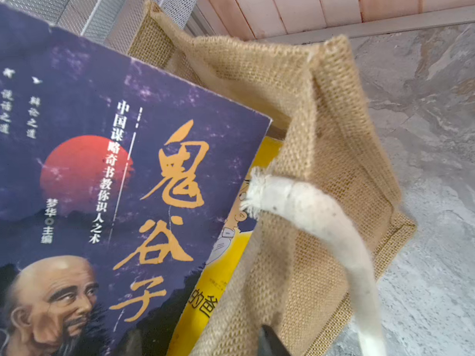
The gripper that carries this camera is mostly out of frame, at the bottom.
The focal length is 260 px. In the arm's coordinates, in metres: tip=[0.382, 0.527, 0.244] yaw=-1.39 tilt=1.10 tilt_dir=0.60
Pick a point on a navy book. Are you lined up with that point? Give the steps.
Navy book: at (63, 165)
Spot straight below the gripper: (345, 343)
Error right in the picture ≈ -0.025 m
Error up in the picture ≈ 0.055 m
Picture right, in the arm's axes = (cos(yaw), sin(yaw)) = (cos(-1.39), sin(-1.39)) = (0.180, -0.984)
Picture up, in the arm's axes = (-sin(yaw), cos(yaw)) = (0.984, 0.180)
Move = error right * picture right + error up * picture up = -0.025 * (0.180, -0.984) + 0.055 * (0.984, 0.180) = (0.050, 0.035) m
New position = tip + move = (0.382, 0.527) + (0.050, 0.035) = (0.432, 0.562) m
Length of the move = sqrt(0.050^2 + 0.035^2) = 0.061 m
Lined up (within 0.02 m)? 0.061 >= 0.02, so no
